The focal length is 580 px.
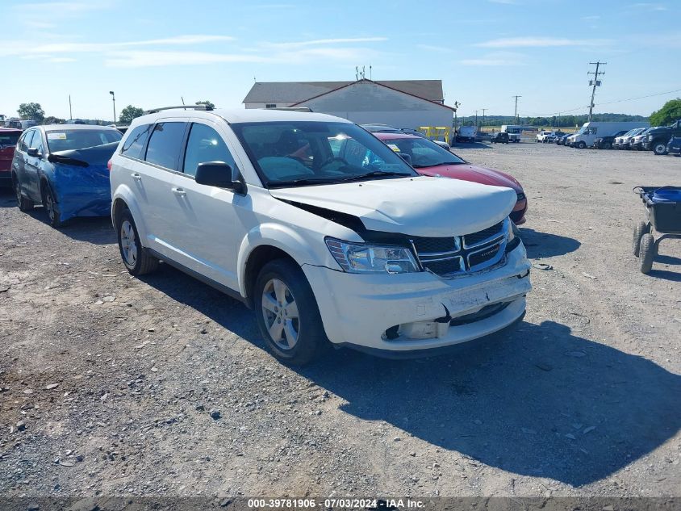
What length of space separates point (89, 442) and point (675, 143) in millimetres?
37758

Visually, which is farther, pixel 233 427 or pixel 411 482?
pixel 233 427

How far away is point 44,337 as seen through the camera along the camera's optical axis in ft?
17.1

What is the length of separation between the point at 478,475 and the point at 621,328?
2720 millimetres

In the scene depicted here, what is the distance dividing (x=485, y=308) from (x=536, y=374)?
0.66m

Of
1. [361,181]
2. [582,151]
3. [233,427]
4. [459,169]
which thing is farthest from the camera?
[582,151]

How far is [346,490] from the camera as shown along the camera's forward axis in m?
3.06

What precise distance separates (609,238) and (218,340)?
21.3ft

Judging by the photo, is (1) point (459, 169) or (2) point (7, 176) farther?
(2) point (7, 176)

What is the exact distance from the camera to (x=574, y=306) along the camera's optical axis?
5.75 m

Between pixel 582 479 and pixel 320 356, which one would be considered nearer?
pixel 582 479

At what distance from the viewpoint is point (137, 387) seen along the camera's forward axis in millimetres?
4237

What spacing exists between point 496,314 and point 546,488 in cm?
150

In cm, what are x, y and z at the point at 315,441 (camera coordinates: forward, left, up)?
(350, 15, -113)

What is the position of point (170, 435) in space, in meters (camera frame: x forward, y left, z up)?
(3.60, 1.06, -1.12)

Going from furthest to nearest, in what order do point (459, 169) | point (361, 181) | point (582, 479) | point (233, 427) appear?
point (459, 169), point (361, 181), point (233, 427), point (582, 479)

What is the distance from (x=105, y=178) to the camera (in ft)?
32.8

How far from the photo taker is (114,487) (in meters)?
3.10

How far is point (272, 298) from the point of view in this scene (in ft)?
14.7

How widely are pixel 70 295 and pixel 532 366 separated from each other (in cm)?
483

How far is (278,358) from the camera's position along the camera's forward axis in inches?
178

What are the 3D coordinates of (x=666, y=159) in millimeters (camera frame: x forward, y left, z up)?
(31246, -17570, 5183)

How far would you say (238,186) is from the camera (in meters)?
4.67
